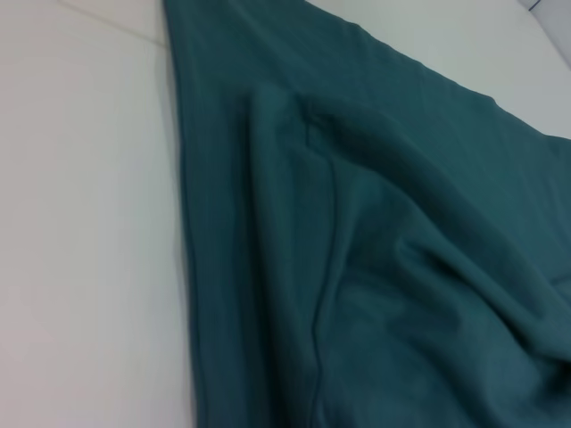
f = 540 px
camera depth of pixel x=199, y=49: 31.8 centimeters.
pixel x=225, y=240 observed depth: 24.1 centimeters.
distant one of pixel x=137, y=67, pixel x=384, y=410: Pixel x=137, y=67.
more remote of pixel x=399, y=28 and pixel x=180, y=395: Pixel x=399, y=28.
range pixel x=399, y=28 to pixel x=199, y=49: 30.2 centimeters.
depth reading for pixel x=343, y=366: 24.1 centimeters.
